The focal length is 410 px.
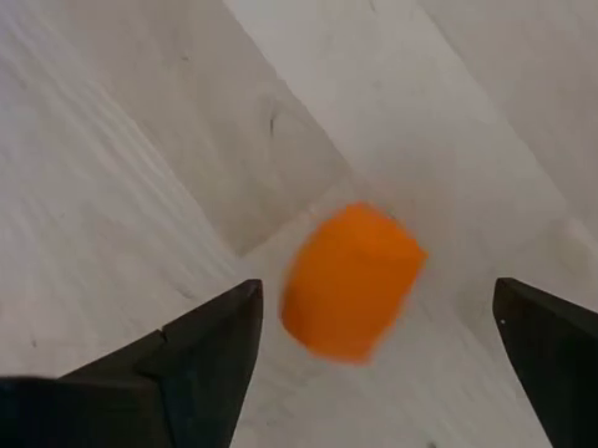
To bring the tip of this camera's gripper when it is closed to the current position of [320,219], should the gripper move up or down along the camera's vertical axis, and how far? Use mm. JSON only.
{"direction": "up", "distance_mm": 20}

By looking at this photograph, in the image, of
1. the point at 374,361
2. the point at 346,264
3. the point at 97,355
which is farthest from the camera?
the point at 97,355

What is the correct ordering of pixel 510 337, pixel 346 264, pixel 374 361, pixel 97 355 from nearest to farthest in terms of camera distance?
1. pixel 510 337
2. pixel 346 264
3. pixel 374 361
4. pixel 97 355

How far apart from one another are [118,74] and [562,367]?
0.155 metres

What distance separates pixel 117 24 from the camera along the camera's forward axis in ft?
0.467

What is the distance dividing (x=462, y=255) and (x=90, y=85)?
140 mm

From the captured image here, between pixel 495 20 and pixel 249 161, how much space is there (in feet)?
0.292

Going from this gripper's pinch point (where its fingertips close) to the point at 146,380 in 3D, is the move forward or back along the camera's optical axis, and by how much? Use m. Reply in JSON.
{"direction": "back", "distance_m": 0.048}

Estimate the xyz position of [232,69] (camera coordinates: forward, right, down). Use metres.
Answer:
(0.136, -0.022, -0.051)

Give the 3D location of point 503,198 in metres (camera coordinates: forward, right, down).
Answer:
(0.121, 0.065, -0.008)

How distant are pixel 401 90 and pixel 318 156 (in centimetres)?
3.4

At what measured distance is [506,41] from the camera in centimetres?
11.7

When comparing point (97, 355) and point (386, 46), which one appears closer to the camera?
point (386, 46)

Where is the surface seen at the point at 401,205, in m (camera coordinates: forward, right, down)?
(0.128, 0.033, -0.006)

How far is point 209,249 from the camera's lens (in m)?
0.142

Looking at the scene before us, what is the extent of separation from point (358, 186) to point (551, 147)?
0.061 m

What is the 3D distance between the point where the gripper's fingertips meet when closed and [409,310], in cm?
2.9

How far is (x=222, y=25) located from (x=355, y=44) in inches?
1.76

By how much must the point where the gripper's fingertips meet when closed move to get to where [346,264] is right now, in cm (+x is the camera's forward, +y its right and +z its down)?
(0.5, -0.8, -0.8)

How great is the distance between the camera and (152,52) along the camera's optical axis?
141 mm

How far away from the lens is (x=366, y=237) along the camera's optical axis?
0.376 ft

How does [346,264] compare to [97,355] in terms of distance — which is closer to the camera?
[346,264]

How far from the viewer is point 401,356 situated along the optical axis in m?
0.131

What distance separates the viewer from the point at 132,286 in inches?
5.89

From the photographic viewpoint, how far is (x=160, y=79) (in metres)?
0.141

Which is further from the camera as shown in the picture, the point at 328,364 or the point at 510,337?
the point at 328,364

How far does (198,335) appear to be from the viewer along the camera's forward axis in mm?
74
